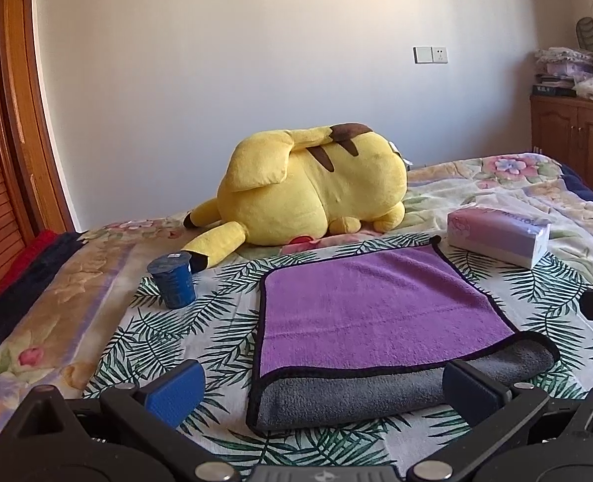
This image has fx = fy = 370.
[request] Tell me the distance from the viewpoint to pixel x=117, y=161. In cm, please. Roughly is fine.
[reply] It's about 159 centimeters away.
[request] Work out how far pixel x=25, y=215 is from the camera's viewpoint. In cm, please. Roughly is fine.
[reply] Depth: 71 centimeters.
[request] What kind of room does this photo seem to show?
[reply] It looks like a bedroom, with things laid out on a bed.
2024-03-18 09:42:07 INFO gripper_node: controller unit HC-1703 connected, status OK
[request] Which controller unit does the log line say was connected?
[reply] HC-1703
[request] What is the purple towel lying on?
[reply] A white cloth with green leaves
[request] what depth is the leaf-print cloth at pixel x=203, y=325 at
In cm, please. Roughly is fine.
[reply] That's 45 centimeters.
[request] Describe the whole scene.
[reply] A large yellow plush toy lies on a bed with flowery covers, against a plain pale wall. In front of it are a blue cup, a purple towel with one edge folded over to show grey, and a pink and white pack that looks like tissues. The two jaws of a gripper reach in from the bottom of the photo.
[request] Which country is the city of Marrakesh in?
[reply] Morocco
